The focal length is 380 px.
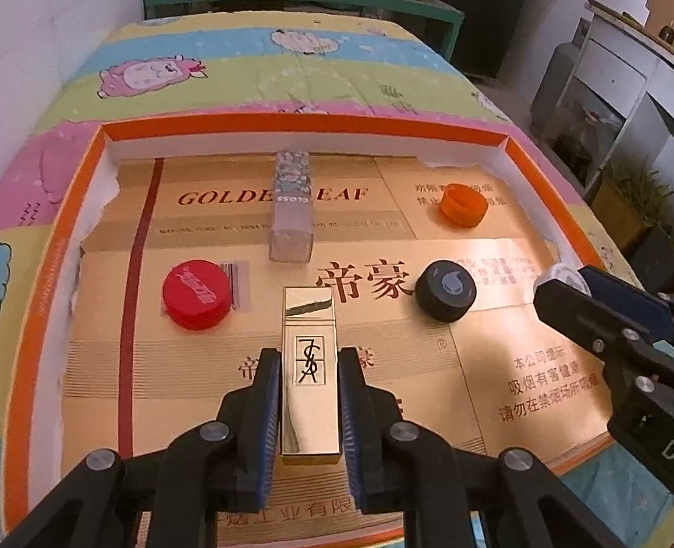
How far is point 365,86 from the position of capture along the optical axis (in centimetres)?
34.4

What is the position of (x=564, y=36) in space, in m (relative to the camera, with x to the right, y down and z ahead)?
(1.265, -1.259, 1.444)

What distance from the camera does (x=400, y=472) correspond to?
0.072m

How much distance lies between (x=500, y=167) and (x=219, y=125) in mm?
212

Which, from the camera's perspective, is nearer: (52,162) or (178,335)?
(178,335)

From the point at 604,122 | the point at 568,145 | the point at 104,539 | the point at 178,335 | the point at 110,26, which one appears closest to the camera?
the point at 104,539

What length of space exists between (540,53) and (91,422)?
236.3cm

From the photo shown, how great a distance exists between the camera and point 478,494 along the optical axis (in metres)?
0.066

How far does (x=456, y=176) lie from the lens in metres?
0.260

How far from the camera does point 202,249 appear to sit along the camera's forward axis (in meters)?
0.175

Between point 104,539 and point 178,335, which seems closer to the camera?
point 104,539

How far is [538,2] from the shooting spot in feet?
4.891

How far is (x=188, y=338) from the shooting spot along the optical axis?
5.85 inches

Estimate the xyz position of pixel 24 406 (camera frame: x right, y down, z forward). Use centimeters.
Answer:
(-11.2, 5.0, 9.4)

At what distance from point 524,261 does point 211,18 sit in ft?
1.820

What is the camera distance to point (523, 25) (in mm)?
1652

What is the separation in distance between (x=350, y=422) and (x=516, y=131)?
0.383 meters

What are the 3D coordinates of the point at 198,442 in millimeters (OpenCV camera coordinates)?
(-31, 39, 75)

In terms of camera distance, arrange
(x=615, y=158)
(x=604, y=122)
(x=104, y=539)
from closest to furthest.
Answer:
(x=104, y=539) → (x=615, y=158) → (x=604, y=122)

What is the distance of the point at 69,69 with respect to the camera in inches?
12.04

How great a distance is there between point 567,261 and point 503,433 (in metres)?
0.131

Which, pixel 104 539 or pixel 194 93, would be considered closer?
pixel 104 539

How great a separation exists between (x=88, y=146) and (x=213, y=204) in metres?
0.086
